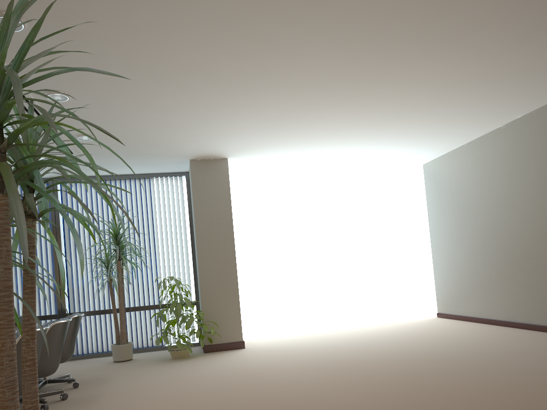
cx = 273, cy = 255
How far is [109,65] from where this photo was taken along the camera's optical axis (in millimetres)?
4058

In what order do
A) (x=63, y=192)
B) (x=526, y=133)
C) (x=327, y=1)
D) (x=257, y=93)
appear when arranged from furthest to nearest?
(x=63, y=192) > (x=526, y=133) > (x=257, y=93) > (x=327, y=1)

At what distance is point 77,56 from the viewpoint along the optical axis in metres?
3.86

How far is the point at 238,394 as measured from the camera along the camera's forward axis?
4.53m

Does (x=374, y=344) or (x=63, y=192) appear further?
(x=63, y=192)

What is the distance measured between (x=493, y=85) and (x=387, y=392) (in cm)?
367

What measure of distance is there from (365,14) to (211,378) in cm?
398

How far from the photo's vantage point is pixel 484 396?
379 cm

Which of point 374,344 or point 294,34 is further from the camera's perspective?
point 374,344

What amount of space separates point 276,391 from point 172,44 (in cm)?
322

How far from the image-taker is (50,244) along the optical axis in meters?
7.84

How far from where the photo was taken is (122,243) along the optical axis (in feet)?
23.9

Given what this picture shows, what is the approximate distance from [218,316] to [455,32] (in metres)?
5.03

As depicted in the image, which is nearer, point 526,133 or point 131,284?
point 526,133

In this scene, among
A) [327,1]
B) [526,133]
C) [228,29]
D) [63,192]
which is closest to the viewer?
[327,1]

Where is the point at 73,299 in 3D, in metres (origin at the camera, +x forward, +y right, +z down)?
(7.93, -3.36, 0.74)

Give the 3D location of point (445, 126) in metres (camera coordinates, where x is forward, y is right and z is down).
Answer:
(6.84, 2.49, -1.86)

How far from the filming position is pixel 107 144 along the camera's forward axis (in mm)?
6294

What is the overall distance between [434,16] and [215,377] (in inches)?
165

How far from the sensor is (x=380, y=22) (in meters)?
3.74

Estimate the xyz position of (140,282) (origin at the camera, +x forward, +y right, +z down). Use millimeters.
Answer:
(8102, -2283, 466)

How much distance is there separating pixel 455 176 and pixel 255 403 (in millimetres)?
6000

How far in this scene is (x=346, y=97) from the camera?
533 cm
